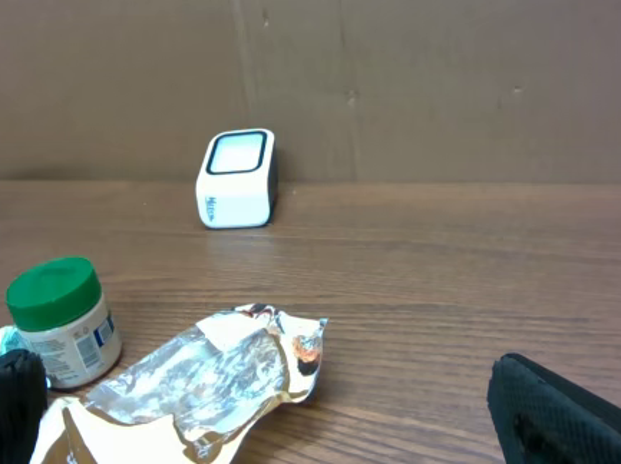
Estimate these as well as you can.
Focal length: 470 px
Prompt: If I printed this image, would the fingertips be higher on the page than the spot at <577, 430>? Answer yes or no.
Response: Yes

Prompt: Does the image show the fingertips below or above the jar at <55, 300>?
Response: Below

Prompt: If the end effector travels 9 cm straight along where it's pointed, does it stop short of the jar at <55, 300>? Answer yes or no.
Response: Yes

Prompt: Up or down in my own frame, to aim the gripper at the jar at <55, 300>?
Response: Down

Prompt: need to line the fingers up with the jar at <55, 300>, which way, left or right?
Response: Left

